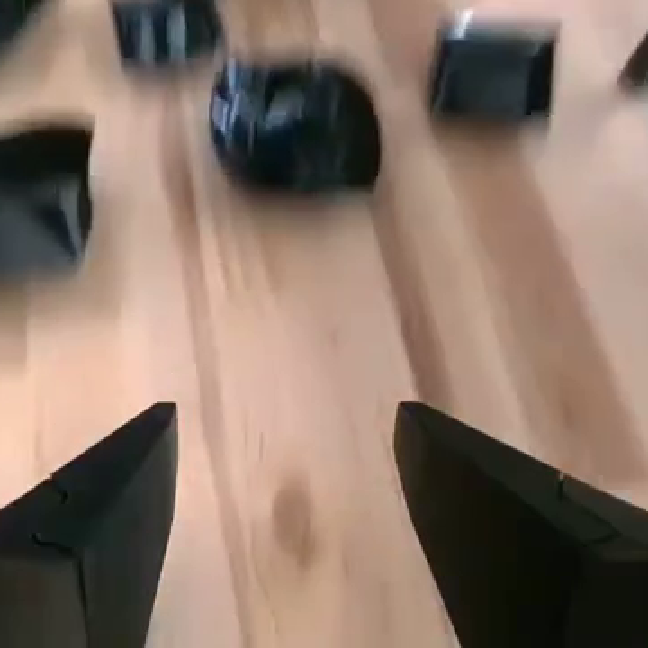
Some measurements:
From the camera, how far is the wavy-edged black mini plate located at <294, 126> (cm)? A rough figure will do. 29 cm
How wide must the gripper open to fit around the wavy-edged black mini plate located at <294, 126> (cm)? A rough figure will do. 9 cm
